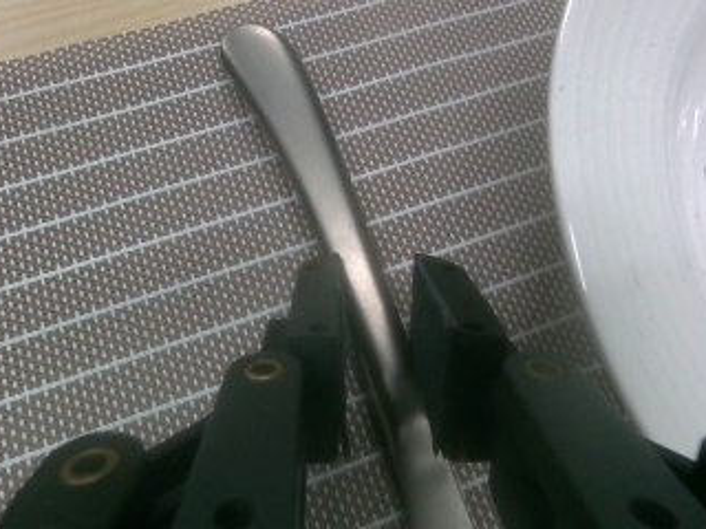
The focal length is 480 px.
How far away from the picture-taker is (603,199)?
88mm

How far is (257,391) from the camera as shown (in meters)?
0.06

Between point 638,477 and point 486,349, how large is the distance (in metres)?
0.02

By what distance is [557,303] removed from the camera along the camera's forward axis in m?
0.12

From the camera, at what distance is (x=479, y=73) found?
0.433 ft

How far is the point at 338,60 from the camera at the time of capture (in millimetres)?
129

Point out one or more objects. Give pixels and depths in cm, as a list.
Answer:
- white plate [702, 199]: 11.7 cm
- striped placemat [84, 221]: 11.1 cm
- metal utensil [338, 208]: 11.3 cm

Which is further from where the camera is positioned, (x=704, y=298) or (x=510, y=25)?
(x=510, y=25)

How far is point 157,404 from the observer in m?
0.10

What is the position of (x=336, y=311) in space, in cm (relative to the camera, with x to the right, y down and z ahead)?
(-0.3, 0.7, 7.5)

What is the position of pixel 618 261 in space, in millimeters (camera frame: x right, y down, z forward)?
(46, -1, 85)

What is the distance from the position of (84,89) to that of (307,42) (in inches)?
2.35

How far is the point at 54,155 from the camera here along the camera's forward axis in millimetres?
115

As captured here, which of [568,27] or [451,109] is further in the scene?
[451,109]

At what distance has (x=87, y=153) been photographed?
11.6 cm

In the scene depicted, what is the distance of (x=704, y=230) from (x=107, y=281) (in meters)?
0.14

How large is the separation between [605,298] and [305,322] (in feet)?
0.17

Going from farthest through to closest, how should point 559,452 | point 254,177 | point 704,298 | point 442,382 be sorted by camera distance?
point 254,177 → point 704,298 → point 442,382 → point 559,452
